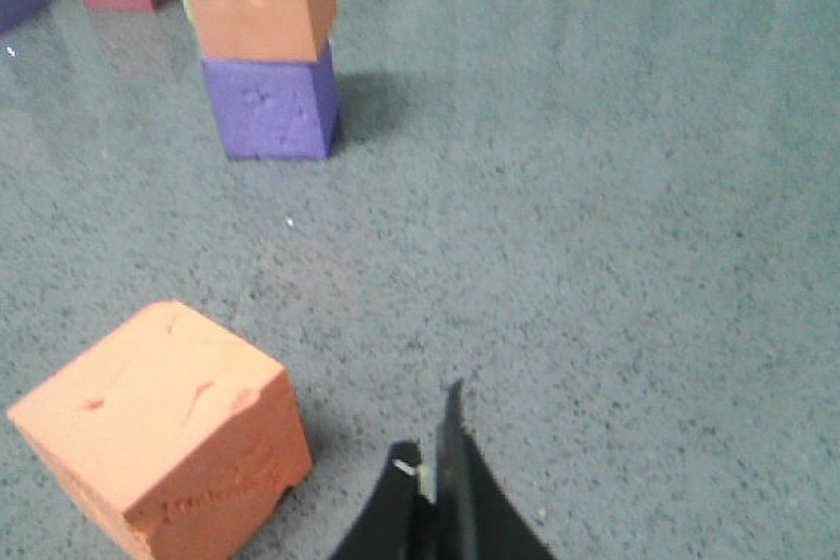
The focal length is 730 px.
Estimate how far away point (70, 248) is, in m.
0.38
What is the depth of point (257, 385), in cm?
22.9
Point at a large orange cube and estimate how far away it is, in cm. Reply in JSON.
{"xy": [166, 437], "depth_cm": 21.7}
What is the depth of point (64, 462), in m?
0.21
